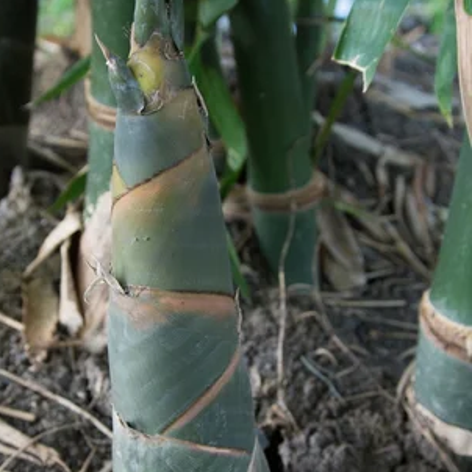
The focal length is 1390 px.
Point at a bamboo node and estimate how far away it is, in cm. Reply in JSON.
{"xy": [291, 197], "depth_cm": 105.0}
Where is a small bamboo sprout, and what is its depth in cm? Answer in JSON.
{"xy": [186, 394], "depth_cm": 68.8}
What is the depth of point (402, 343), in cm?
106.6
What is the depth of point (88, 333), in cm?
99.7
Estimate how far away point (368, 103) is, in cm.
136.1
